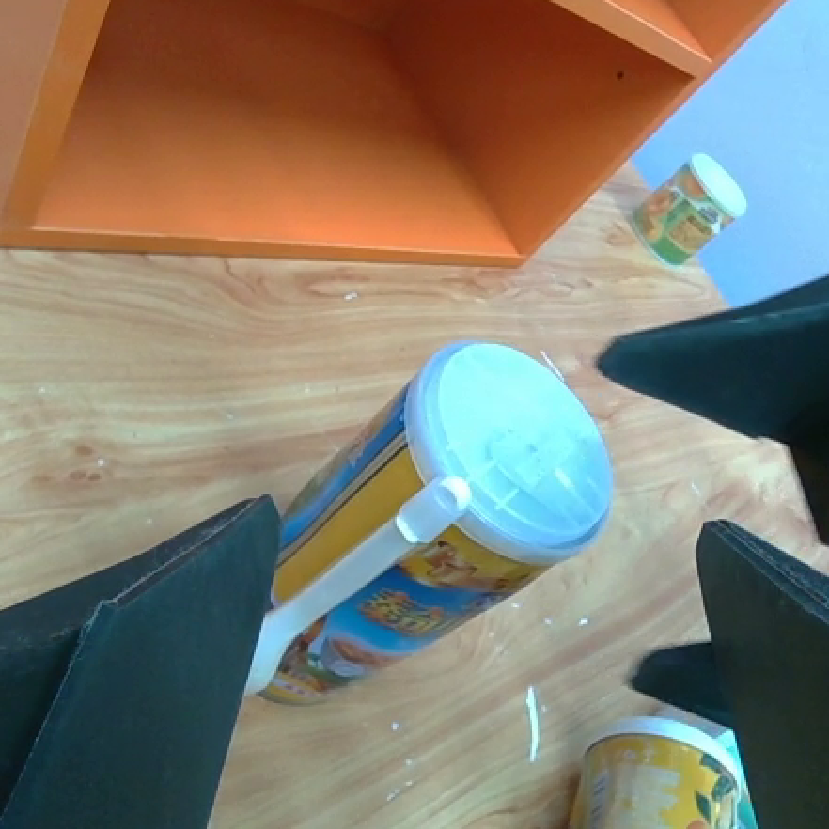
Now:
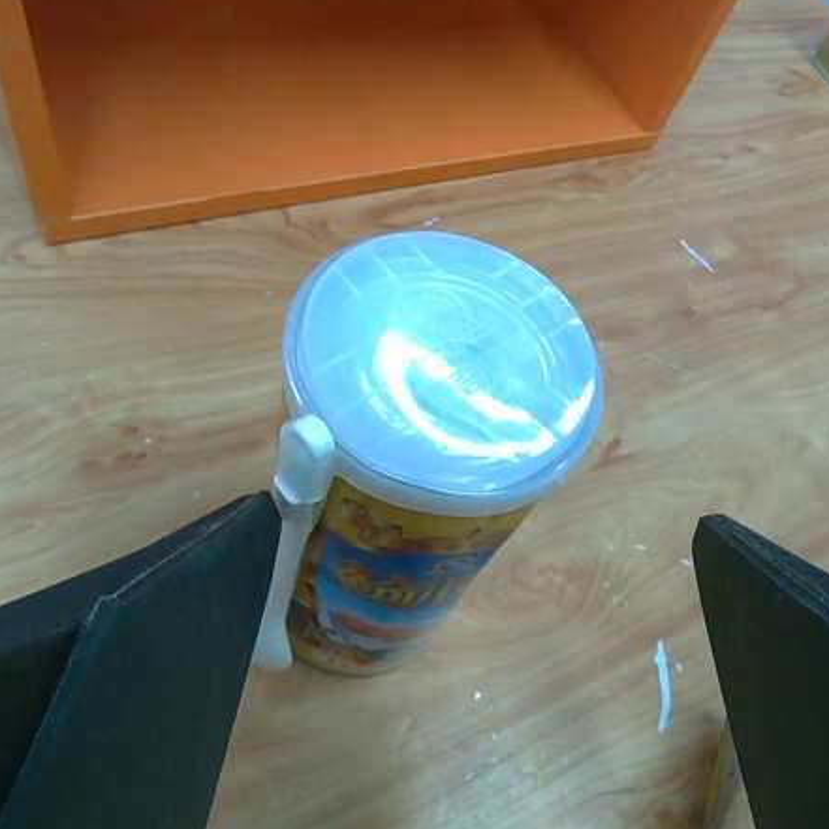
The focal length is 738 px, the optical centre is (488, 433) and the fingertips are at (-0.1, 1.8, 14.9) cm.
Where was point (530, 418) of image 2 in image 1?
[580, 498]
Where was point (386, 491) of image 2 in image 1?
[490, 539]
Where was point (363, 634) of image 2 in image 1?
[350, 660]
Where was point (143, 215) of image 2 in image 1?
[100, 238]
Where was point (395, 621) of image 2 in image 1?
[394, 648]
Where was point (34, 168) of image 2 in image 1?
[24, 171]
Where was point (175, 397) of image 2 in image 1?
[126, 423]
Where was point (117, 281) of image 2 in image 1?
[67, 297]
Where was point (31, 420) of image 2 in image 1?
out of view
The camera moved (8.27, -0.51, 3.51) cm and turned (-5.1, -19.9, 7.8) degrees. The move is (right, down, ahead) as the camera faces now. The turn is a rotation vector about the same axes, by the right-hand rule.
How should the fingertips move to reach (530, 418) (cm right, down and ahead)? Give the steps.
Match in image 1: (580, 498)
Lens distortion: small
With the camera's turn undone = (580, 498) rotated by (5.1, 19.9, -7.8) degrees = (867, 402)
Parallax in x = 867 - 530 = 337 px
Pixels from centre = 867 - 488 = 379 px
Depth = (focal length * move right - pixels from centre * move ahead) / parallax = (738 * 8.27 - 379 * 3.51) / 337 = (6103.26 - 1330.29) / 337 = 4772.97 / 337 = 14.2 cm
Right of the camera = (x - centre x) * depth / focal length = (530 - 488) * 14.2 / 738 = 0.8 cm
Down from the camera = (y - centre y) * depth / focal length = (418 - 433) * 14.2 / 738 = -0.3 cm
Offset = (right, down, depth) - fingertips = (0.8, -0.3, 14.2) - (-0.1, 1.8, 14.9) = (0.9, -2.1, -0.7) cm
Between the fingers? no
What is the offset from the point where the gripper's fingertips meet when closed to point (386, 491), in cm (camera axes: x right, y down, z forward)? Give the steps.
Match in image 1: (490, 539)
Lens distortion: small
With the camera's turn undone = (490, 539) rotated by (5.1, 19.9, -7.8) degrees = (767, 457)
Parallax in x = 767 - 386 = 381 px
Pixels from centre = 767 - 488 = 279 px
Depth = (focal length * move right - pixels from centre * move ahead) / parallax = (738 * 8.27 - 279 * 3.51) / 381 = (6103.26 - 979.29) / 381 = 5123.97 / 381 = 13.4 cm
Right of the camera = (x - centre x) * depth / focal length = (386 - 488) * 13.4 / 738 = -1.9 cm
Down from the camera = (y - centre y) * depth / focal length = (491 - 433) * 13.4 / 738 = 1.1 cm
Offset = (right, down, depth) - fingertips = (-1.9, 1.1, 13.4) - (-0.1, 1.8, 14.9) = (-1.8, -0.7, -1.5) cm
Between the fingers? maybe
